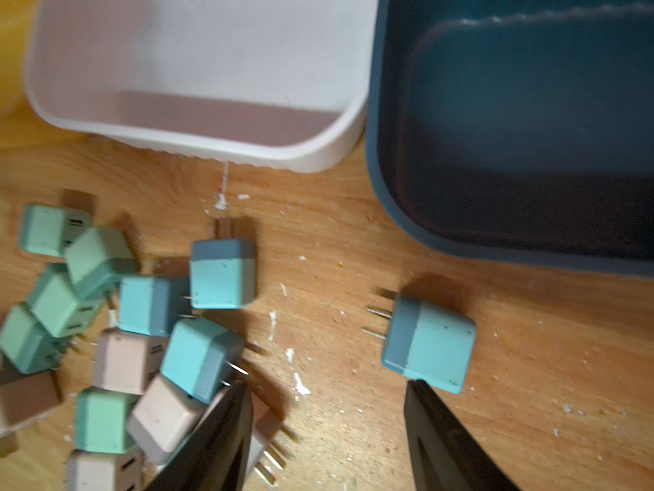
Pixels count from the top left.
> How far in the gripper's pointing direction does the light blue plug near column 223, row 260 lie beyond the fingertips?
about 10.3 centimetres
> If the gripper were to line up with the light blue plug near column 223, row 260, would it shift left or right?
left
